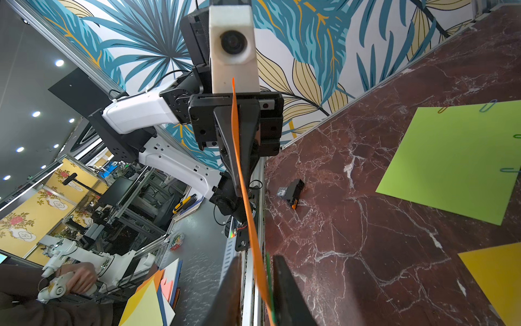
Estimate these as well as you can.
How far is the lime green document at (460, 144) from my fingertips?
413 millimeters

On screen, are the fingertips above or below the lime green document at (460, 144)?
below

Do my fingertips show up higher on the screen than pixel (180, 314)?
yes

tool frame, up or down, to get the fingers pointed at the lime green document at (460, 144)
down

